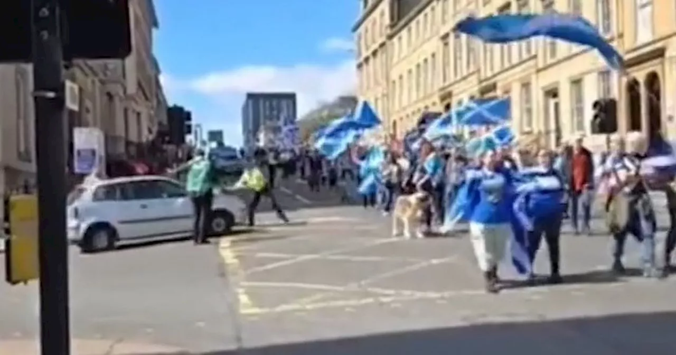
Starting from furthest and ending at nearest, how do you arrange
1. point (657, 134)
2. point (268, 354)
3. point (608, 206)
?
point (657, 134)
point (608, 206)
point (268, 354)

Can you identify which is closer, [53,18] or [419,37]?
[53,18]

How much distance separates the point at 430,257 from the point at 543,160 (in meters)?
3.57

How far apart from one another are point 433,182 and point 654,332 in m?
13.6

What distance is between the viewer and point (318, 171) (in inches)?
2189

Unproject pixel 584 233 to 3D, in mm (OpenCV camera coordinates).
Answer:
(4352, 994, 22516)

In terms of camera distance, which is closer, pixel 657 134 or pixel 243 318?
pixel 243 318

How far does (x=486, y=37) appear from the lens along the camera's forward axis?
19.4 meters

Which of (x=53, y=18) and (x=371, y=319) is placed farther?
(x=371, y=319)

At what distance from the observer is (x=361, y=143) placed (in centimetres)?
4725

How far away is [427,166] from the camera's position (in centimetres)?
2484

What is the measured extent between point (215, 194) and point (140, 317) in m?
11.4

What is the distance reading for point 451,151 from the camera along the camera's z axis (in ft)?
91.9

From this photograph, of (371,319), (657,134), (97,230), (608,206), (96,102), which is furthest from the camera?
(96,102)

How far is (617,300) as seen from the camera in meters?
13.7

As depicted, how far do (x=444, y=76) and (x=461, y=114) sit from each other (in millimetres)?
27360

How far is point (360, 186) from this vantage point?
37.2 meters

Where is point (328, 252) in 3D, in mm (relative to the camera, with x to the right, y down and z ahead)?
(-152, 1227, 20938)

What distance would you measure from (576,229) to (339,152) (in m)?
25.0

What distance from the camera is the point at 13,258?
20.1ft

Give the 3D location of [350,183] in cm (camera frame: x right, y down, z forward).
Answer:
(43, 21, 4384)

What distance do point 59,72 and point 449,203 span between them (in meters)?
19.6

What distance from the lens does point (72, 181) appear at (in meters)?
38.1
